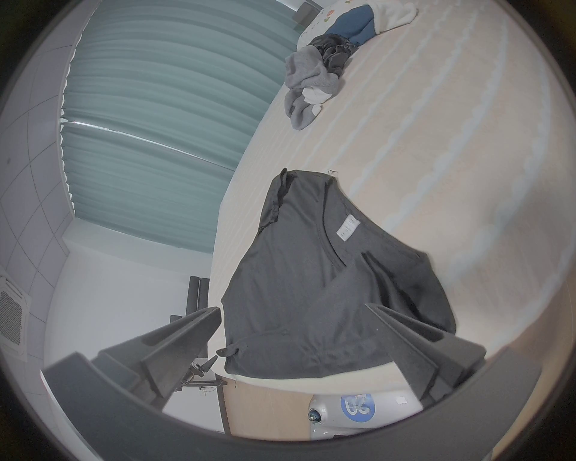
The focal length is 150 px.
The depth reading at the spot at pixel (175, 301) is 74 inches.
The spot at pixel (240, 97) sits 43 inches from the camera.
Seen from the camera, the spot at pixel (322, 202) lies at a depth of 10 inches.
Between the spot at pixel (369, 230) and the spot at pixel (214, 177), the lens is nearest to the spot at pixel (369, 230).
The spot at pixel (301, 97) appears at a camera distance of 15 inches.
